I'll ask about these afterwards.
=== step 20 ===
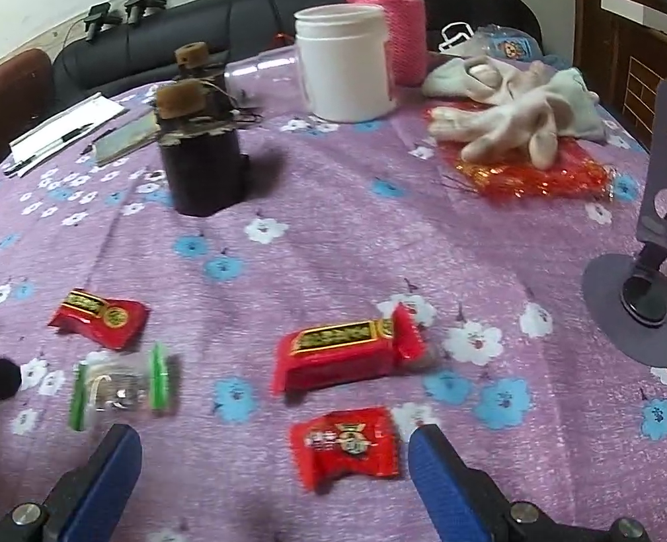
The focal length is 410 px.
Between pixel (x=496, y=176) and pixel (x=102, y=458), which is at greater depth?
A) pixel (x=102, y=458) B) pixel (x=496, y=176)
B
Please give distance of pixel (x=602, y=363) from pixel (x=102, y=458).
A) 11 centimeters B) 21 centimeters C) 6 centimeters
B
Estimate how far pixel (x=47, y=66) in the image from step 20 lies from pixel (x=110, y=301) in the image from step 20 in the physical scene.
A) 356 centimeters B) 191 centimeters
B
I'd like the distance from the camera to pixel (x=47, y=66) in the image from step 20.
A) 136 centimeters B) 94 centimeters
A
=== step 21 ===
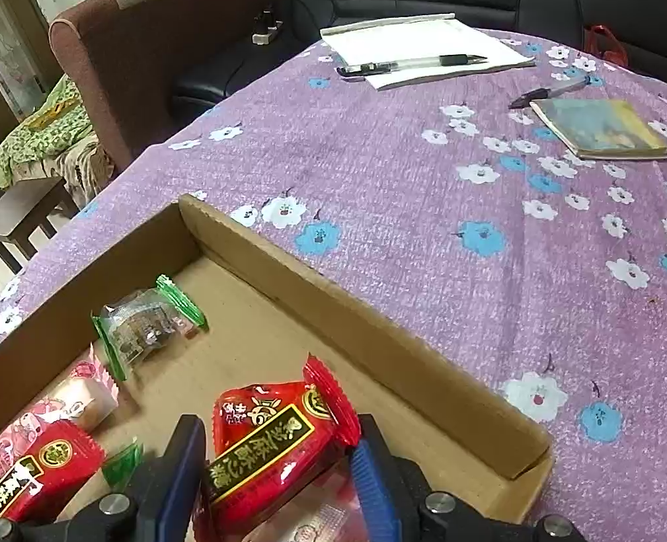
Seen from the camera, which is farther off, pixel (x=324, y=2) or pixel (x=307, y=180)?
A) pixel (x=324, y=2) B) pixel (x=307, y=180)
A
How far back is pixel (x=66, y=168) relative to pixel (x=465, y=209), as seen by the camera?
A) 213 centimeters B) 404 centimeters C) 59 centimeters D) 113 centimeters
D
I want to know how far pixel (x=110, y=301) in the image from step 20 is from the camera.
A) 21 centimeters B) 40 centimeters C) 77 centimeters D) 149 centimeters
A
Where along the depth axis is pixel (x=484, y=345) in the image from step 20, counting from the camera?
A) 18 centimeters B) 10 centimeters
A
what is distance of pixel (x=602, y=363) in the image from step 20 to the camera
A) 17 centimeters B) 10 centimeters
A
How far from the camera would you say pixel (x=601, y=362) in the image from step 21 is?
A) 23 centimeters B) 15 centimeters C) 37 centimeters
B
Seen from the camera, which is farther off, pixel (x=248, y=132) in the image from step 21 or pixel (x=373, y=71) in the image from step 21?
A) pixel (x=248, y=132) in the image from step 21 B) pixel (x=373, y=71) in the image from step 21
B
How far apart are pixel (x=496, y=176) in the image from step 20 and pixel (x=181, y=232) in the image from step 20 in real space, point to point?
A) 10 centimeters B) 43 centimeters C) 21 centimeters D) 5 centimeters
C
